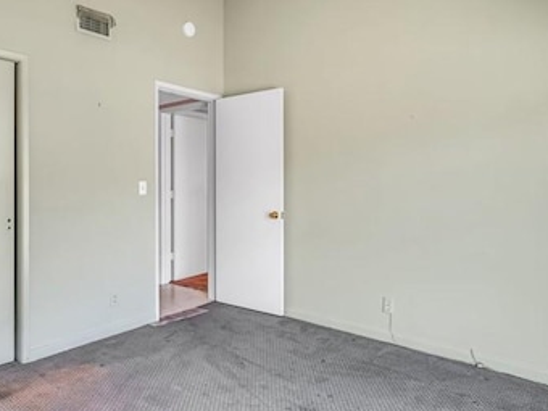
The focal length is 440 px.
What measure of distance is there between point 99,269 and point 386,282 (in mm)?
2198

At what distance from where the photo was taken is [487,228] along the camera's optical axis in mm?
3057

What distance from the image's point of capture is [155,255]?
3.71 m

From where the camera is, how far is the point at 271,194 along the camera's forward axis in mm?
3964

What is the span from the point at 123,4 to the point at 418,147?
99.5 inches

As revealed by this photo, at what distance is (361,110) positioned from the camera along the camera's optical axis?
11.5ft

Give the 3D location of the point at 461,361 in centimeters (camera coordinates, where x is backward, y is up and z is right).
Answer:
(-319, -105, 124)

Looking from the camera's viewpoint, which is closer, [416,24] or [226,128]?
[416,24]

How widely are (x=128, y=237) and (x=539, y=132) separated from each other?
9.67 feet

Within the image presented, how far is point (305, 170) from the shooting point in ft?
12.6

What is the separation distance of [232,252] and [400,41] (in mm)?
2336

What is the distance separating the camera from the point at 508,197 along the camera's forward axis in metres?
2.97

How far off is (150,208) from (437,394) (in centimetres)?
244

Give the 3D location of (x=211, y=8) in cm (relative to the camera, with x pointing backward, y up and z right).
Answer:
(-412, 192, -62)

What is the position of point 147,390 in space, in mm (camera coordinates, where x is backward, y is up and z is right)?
(-2542, -1081, -754)

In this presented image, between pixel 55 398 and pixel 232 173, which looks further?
pixel 232 173

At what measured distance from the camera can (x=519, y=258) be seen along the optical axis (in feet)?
9.72

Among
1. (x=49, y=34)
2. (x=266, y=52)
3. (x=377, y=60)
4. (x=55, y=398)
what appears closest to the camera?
(x=55, y=398)

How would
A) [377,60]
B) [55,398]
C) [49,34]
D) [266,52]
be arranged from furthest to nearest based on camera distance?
[266,52] > [377,60] > [49,34] > [55,398]

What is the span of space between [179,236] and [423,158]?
311 centimetres

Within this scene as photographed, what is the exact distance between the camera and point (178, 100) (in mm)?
4916

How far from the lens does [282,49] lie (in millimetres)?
3890

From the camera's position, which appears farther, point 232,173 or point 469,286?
point 232,173
